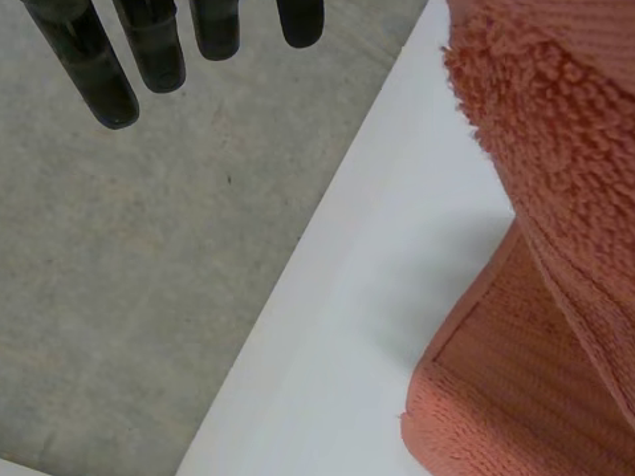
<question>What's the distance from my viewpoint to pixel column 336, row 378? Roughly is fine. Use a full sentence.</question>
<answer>Seen from the camera, pixel column 336, row 378 lies at a depth of 0.35 metres.</answer>
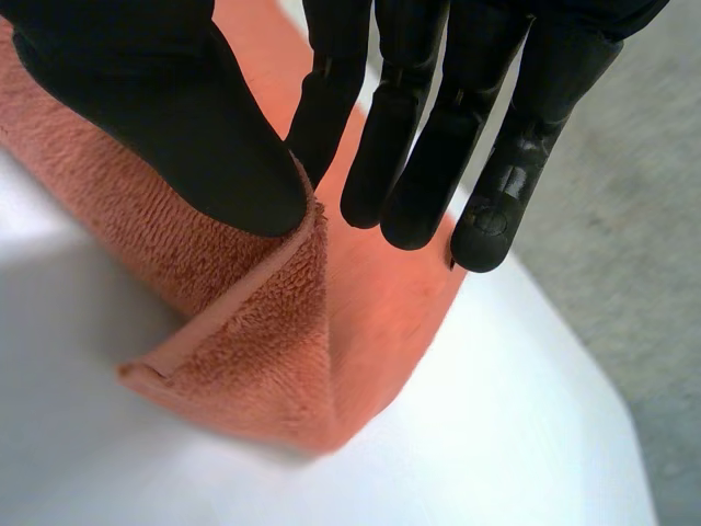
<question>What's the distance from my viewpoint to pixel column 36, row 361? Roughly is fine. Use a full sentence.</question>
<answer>Seen from the camera, pixel column 36, row 361 lies at a depth of 0.12 metres.</answer>
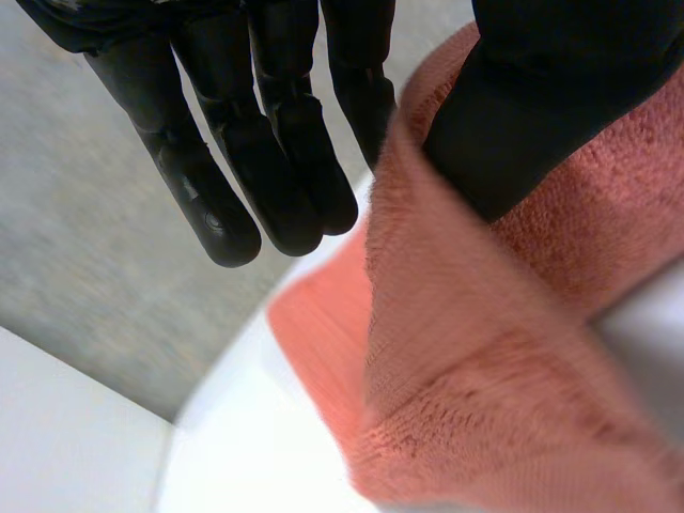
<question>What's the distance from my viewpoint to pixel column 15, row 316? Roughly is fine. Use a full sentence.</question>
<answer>Seen from the camera, pixel column 15, row 316 lies at a depth of 0.54 metres.</answer>
